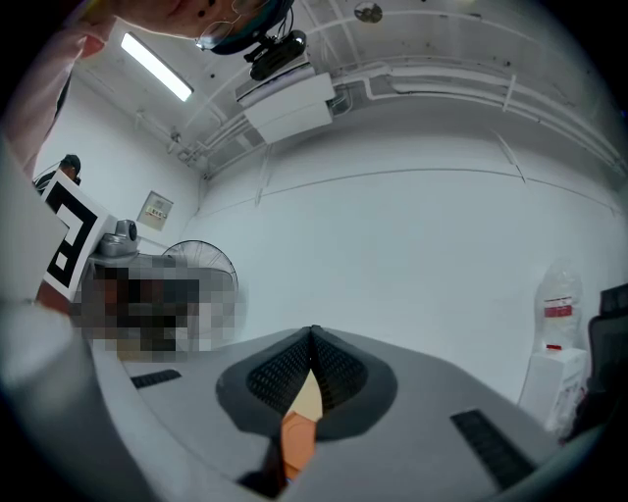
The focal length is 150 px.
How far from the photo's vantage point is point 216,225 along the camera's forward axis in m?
1.685

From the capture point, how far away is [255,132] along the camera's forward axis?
158.2 cm

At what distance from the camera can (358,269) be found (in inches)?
33.22

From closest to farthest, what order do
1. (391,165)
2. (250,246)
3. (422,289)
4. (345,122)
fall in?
1. (422,289)
2. (391,165)
3. (250,246)
4. (345,122)

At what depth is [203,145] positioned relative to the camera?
163.3 centimetres

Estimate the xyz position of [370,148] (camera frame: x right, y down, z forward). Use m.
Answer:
(0.502, -0.934, 1.120)

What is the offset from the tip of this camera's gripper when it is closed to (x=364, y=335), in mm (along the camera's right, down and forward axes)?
(275, 388, 604)

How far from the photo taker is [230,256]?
1356 mm

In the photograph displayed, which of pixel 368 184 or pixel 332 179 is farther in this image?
pixel 332 179

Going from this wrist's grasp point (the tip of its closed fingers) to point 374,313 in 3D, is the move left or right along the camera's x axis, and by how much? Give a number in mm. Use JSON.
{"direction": "right", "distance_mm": 328}

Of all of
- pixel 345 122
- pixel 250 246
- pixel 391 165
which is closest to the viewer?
pixel 391 165

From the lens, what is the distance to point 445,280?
625mm

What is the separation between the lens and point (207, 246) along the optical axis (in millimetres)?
1004

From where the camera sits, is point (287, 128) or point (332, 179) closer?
point (332, 179)

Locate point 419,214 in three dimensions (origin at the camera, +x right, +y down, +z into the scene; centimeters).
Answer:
(65.1, -24.0, 79.3)

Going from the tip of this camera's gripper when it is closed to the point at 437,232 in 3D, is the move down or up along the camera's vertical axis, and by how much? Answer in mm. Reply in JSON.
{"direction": "up", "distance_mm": 170}

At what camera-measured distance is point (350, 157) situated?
1172 mm

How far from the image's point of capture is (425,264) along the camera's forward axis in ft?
2.292

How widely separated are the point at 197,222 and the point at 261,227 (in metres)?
1.584

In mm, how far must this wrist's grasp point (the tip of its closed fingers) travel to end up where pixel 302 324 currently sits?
856

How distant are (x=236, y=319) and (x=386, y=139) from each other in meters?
2.042

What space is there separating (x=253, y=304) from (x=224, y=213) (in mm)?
1296

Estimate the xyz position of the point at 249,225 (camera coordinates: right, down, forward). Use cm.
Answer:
(-63.4, -27.6, 138.3)

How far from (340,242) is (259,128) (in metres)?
1.551

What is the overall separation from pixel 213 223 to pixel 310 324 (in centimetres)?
179.0

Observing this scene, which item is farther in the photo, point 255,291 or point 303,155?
point 303,155

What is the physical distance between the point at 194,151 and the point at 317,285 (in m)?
2.746
